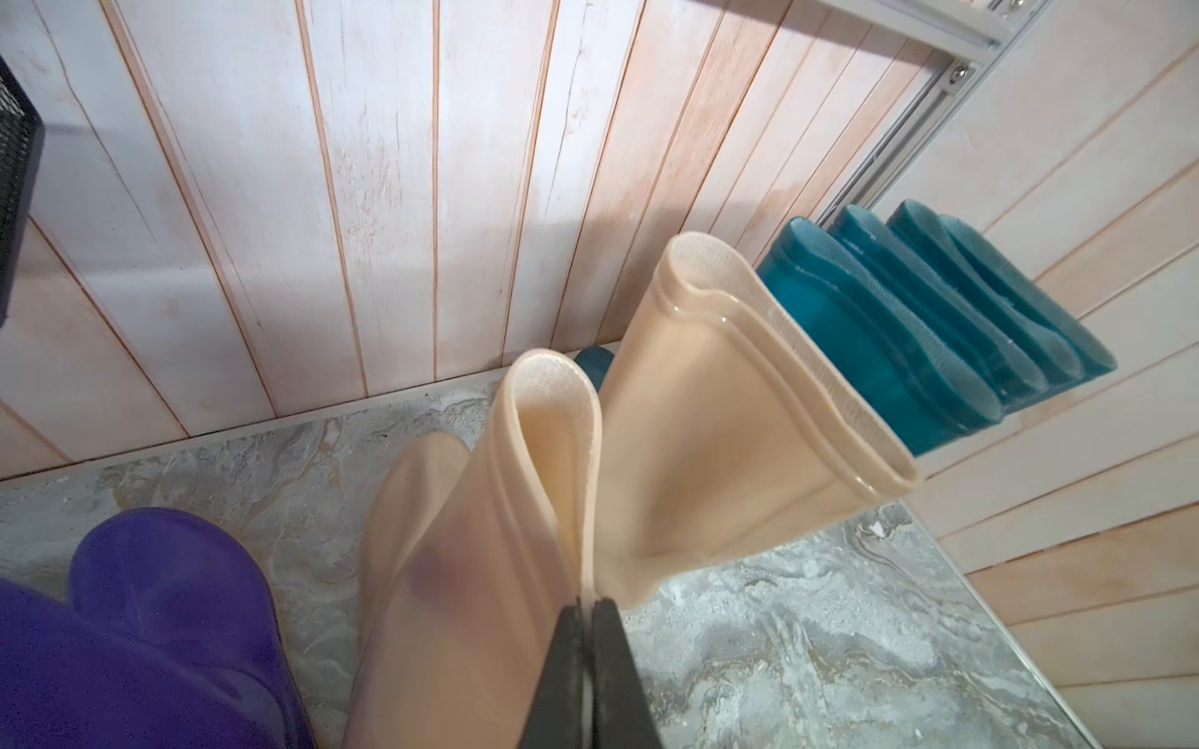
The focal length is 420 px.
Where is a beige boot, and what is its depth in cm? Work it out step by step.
Position in the image: (751, 450)
Endpoints: (653, 277), (765, 549)
Size in the image = sqrt((765 - 653)^2 + (549 - 277)^2) = 294 px
Real size: about 14.4 cm
Distance = focal length * real size / size in the image = 420 * 14.4 / 294 = 20.6 cm
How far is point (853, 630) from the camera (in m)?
0.424
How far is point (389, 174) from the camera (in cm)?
28.4
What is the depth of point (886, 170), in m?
0.520
